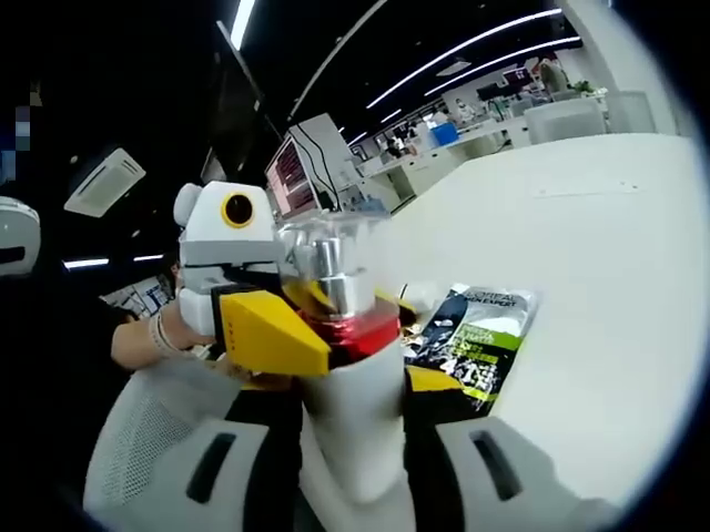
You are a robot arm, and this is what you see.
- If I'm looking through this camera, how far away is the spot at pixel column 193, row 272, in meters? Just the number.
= 0.130
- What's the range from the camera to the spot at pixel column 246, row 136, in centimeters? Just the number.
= 51.2
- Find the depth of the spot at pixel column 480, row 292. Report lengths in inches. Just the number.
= 9.7
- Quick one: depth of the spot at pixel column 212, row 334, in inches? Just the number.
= 3.6
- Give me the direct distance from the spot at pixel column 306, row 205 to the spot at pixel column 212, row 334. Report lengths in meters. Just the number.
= 0.604
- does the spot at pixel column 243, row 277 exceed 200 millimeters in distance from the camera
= No.
